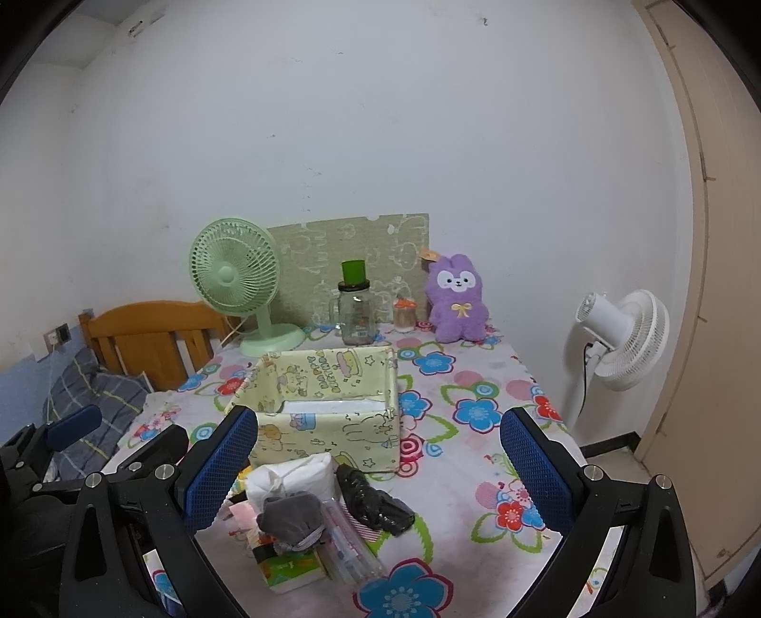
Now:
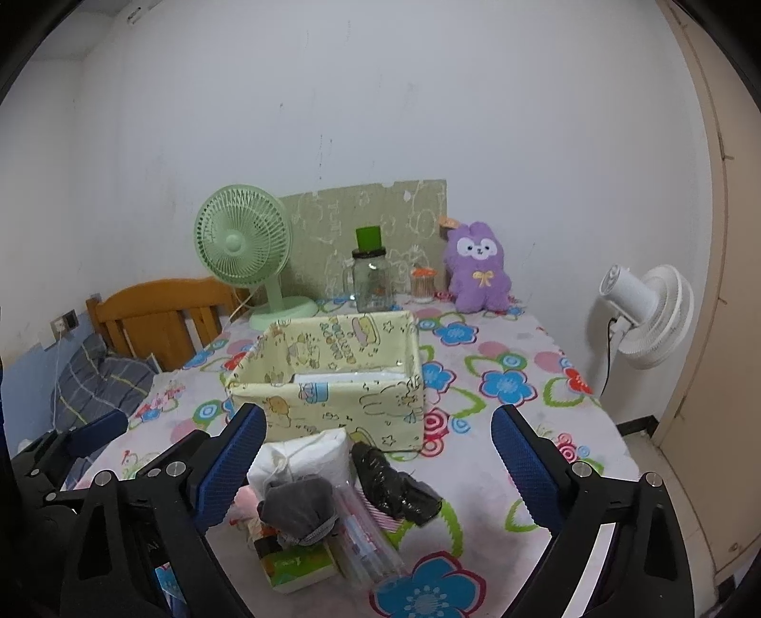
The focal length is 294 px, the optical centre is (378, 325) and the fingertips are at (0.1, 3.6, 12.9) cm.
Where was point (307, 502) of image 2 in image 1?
[299, 515]
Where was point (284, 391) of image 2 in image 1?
[277, 420]
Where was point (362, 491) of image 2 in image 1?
[345, 507]
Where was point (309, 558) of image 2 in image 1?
[301, 562]
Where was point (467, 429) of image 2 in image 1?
[439, 453]
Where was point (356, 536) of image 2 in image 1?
[341, 544]
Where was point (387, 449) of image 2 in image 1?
[367, 470]
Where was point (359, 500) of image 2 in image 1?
[343, 514]
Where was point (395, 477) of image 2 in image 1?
[374, 494]
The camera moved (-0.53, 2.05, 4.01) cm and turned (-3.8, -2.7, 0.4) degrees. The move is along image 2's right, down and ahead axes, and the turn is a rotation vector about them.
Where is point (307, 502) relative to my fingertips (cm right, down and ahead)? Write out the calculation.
In image 1: (299, 515)
Lens distortion: too large to triangulate
Depth by eye ≈ 17.8 cm
Right of the camera ≈ -5.0 cm
Down from the camera ≈ 12.6 cm
Offset = (right, down, depth) - fingertips = (-5.0, 12.6, 17.8) - (0.1, 3.6, 12.9) = (-5.1, 9.0, 4.9) cm
Would closing now pinch that exact spot? no
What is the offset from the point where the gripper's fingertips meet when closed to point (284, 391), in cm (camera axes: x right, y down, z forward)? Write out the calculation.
In image 1: (277, 420)
Lens distortion: too large to triangulate
Depth by eye ≈ 25.2 cm
Right of the camera ≈ -8.5 cm
Down from the camera ≈ 6.0 cm
Offset = (right, down, depth) - fingertips = (-8.5, 6.0, 25.2) - (0.1, 3.6, 12.9) = (-8.6, 2.4, 12.3) cm
Would closing now pinch that exact spot? no
